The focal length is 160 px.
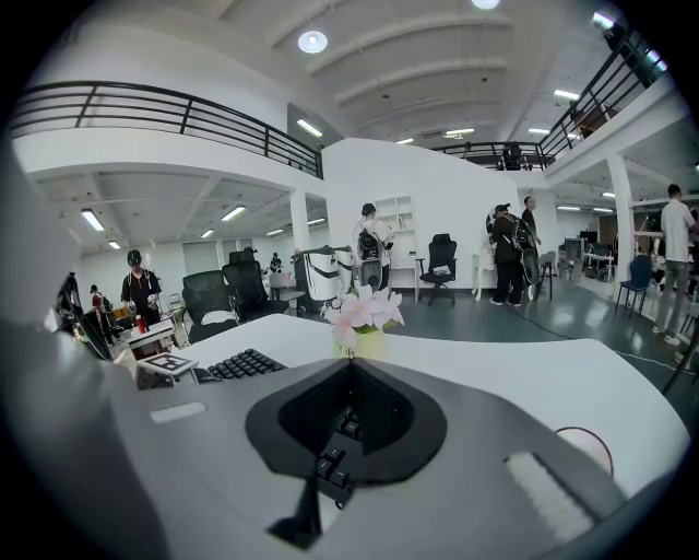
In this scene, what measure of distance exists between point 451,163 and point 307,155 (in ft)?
9.95

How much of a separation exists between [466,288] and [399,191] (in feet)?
7.00

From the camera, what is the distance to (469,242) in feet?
8.03

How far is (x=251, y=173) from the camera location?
2044 mm

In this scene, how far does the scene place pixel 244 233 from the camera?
5.23 meters

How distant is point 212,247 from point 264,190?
371.0 centimetres

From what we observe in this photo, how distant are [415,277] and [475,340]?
4.534 feet

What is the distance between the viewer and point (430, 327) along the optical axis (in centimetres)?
178.2

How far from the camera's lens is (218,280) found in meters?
1.53

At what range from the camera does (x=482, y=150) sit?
2.86 meters

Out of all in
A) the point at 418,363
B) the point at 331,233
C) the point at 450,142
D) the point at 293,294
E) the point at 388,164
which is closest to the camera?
the point at 418,363

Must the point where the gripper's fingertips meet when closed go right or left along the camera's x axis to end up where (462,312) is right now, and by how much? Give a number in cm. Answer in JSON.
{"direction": "right", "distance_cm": 150.9}

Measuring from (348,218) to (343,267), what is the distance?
3.561 ft

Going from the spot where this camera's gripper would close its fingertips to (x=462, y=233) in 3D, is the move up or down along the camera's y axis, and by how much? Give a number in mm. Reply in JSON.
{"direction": "up", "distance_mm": 813}

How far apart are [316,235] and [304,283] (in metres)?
3.76

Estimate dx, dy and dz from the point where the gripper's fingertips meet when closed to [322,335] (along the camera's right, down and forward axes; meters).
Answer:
(-0.086, 0.128, 0.395)

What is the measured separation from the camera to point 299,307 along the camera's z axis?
2674 millimetres

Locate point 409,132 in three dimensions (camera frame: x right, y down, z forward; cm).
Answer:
(217.5, -553.8, 490.9)

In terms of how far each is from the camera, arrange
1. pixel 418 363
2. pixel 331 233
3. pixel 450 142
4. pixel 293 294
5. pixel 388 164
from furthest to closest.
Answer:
pixel 450 142
pixel 331 233
pixel 388 164
pixel 293 294
pixel 418 363

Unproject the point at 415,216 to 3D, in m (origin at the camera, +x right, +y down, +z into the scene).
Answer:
(1.139, -1.110, 2.749)

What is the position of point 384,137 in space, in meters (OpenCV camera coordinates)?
(1.313, -5.605, 5.338)

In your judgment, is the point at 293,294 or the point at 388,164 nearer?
the point at 293,294

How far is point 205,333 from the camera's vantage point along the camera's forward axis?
1.16 metres

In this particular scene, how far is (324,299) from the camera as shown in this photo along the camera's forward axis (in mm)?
2549

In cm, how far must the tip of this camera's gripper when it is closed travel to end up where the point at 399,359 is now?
29.1
